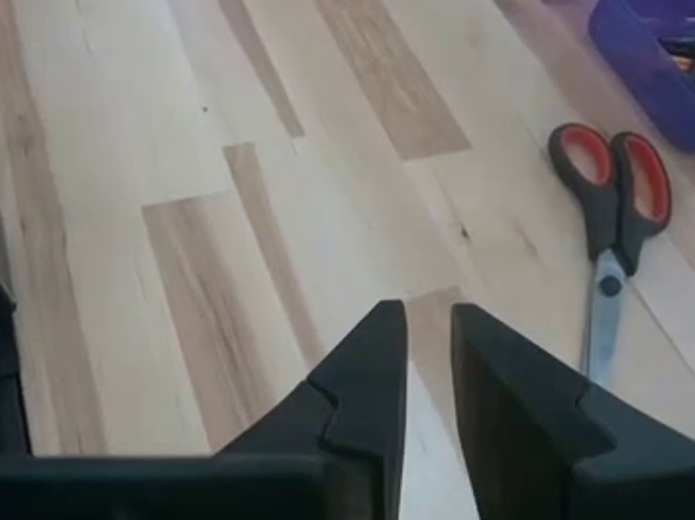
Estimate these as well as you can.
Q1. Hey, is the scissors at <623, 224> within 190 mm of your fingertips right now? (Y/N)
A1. N

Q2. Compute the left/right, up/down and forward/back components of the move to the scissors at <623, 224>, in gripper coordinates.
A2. right 121 mm, down 66 mm, forward 216 mm

